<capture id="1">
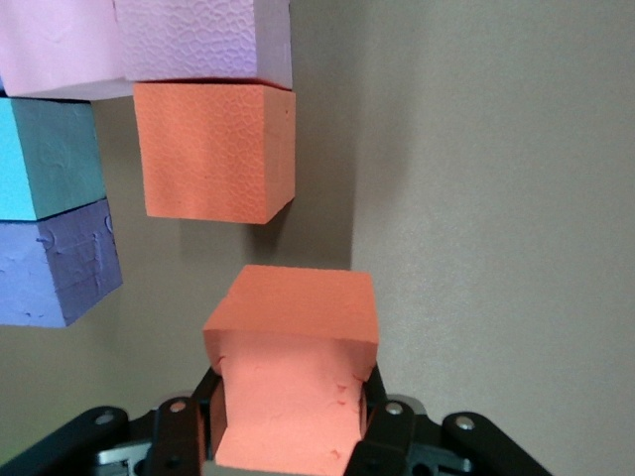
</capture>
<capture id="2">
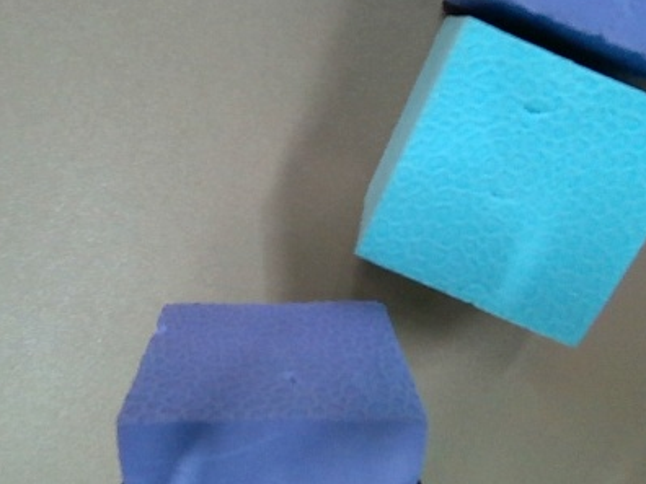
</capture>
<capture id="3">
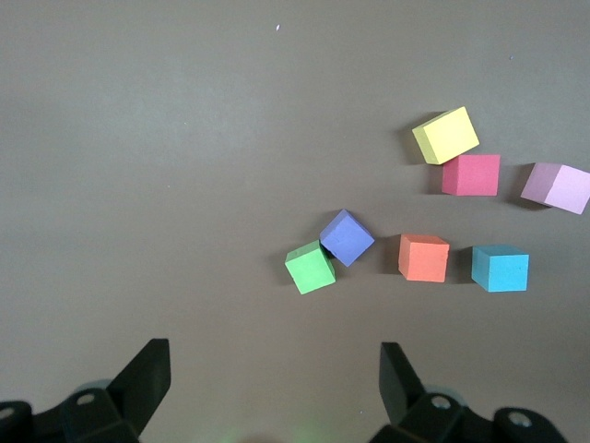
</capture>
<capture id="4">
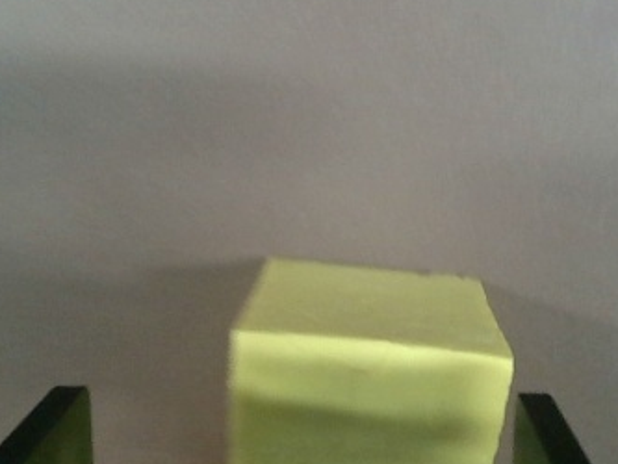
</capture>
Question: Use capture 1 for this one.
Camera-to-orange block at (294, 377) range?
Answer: Approx. 13.1 cm.

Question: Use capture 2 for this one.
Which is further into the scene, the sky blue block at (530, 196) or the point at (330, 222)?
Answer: The point at (330, 222).

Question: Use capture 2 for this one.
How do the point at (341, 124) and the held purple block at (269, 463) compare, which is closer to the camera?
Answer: The held purple block at (269, 463).

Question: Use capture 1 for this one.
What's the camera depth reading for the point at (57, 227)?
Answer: Approx. 20.9 cm.

